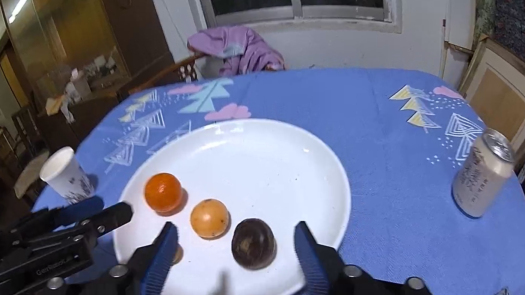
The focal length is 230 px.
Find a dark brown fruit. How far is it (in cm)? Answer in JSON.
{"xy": [253, 243], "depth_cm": 19.2}
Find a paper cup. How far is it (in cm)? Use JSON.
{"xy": [61, 170], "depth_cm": 27.0}
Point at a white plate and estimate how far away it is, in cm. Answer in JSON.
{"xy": [269, 170], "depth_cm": 28.4}
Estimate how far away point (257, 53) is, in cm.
88.8
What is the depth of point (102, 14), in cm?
79.0
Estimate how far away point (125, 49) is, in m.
0.98
